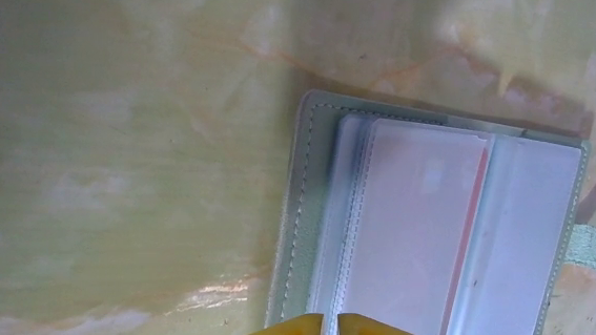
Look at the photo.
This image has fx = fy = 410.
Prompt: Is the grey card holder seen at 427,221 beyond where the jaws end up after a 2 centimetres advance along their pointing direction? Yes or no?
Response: Yes

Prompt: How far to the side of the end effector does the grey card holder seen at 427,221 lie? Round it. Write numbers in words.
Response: Right by three centimetres

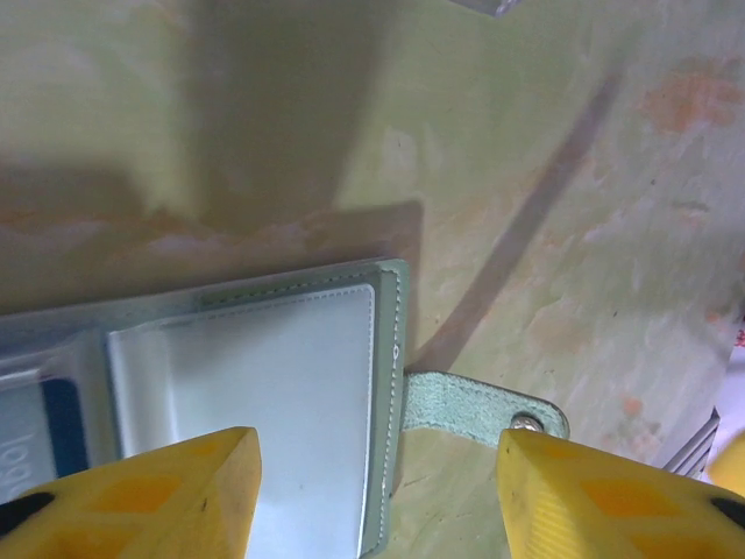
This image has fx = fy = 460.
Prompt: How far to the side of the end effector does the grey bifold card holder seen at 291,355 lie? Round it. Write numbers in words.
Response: Left by two centimetres

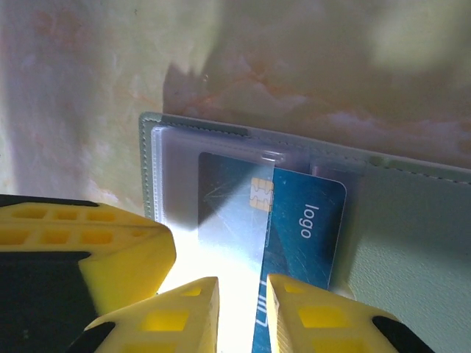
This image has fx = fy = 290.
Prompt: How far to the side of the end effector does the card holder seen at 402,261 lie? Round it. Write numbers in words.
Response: Right by five centimetres

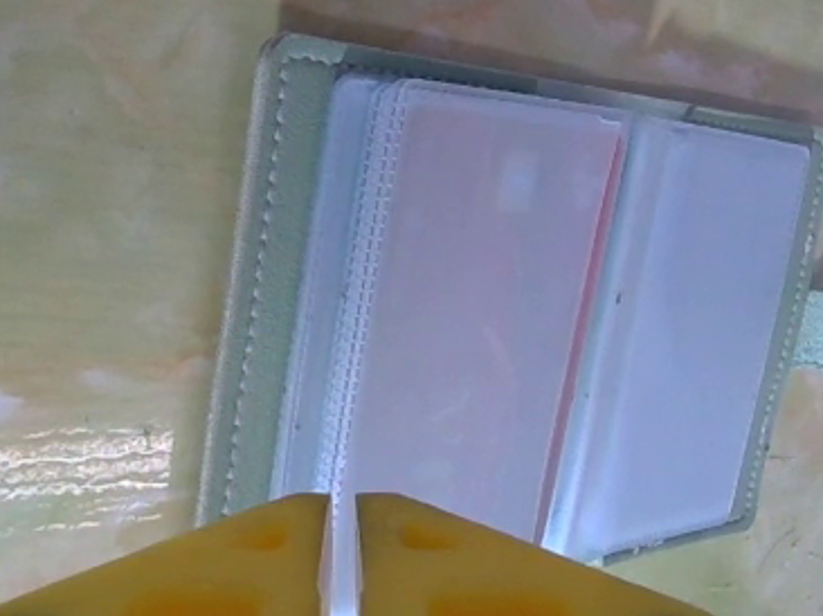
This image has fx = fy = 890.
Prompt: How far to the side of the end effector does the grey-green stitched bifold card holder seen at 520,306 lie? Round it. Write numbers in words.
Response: Right by three centimetres

